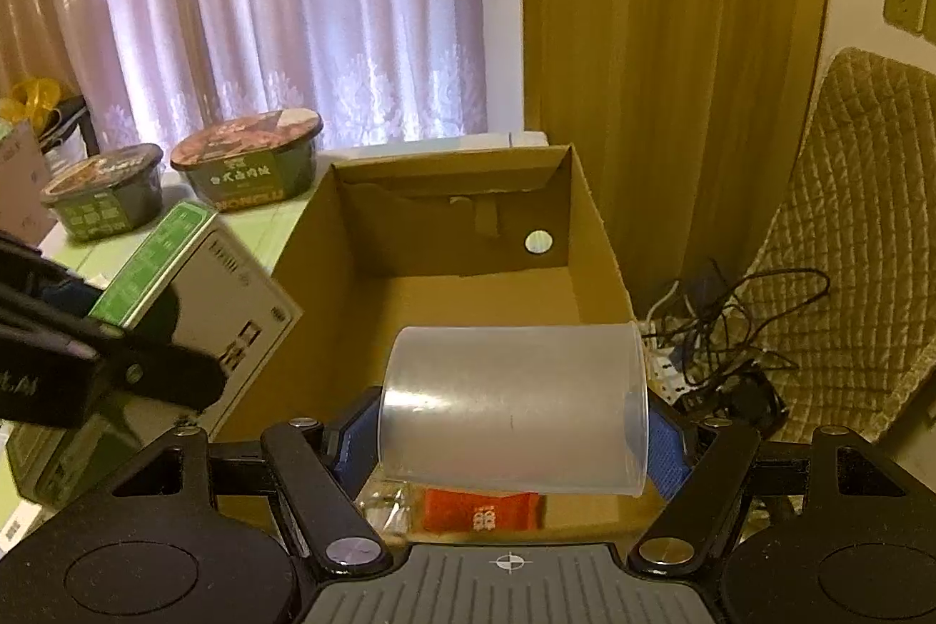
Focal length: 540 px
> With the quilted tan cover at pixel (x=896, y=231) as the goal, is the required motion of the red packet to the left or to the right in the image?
right
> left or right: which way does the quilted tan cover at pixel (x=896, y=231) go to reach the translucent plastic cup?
left
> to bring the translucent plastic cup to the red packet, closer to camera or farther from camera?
farther
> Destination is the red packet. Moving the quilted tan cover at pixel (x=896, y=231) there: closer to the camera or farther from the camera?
closer
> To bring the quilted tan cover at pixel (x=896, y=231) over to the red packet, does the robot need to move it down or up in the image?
down
